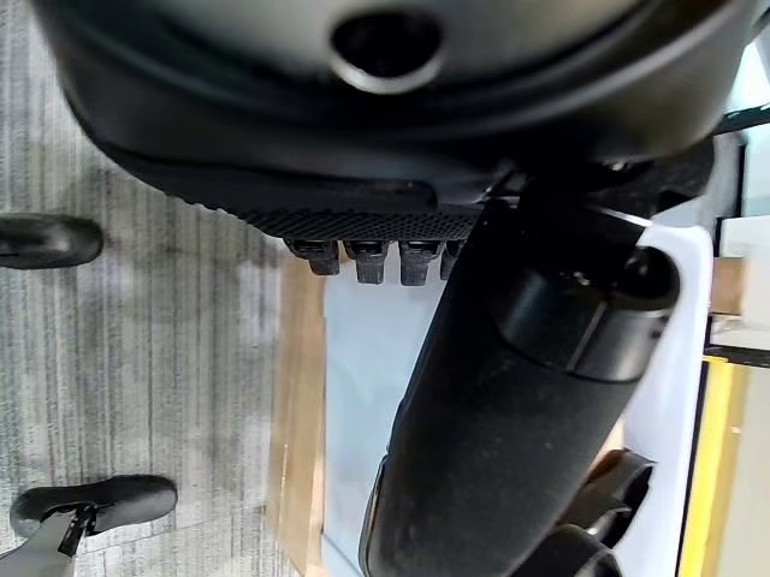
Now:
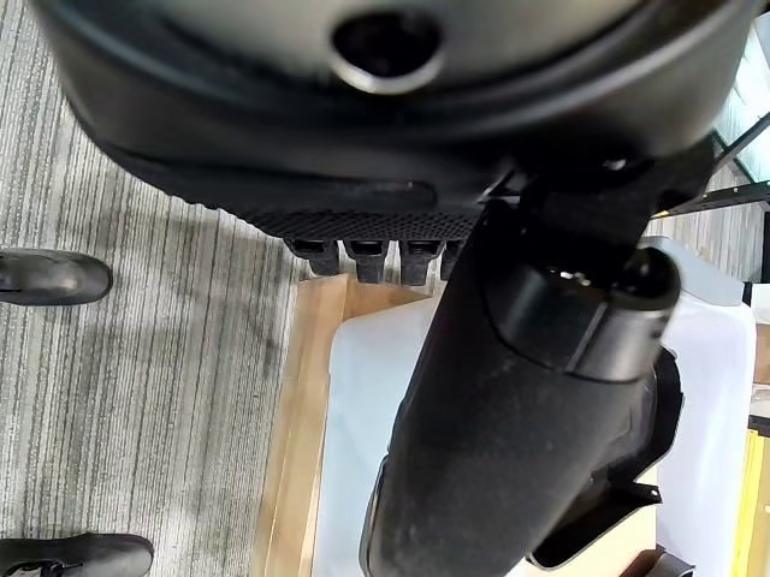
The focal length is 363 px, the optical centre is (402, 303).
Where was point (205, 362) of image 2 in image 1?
[203, 317]
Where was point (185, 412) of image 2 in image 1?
[191, 365]
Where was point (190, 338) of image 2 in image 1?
[186, 295]
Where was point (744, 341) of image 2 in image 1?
[697, 265]
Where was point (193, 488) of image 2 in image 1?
[206, 433]
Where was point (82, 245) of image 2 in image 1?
[68, 207]
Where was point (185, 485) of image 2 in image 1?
[199, 430]
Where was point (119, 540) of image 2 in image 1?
[145, 481]
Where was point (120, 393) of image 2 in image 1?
[126, 349]
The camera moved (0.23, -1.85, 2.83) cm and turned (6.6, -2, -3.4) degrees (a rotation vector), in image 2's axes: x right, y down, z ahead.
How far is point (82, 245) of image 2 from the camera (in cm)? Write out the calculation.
Match in image 1: (68, 207)
Lens distortion: small
With the camera's turn undone = (68, 207) rotated by (-6.6, 2, 3.4) degrees = (103, 235)
Parallax in x = 103 - 82 = 21 px
Pixels from centre = 103 - 402 = -299 px
Depth = (focal length * move right - pixels from centre * move ahead) / parallax = (363 * 0.23 - (-299) * 2.83) / 21 = (83.49 - (-846.17)) / 21 = 929.66 / 21 = 44.3 cm
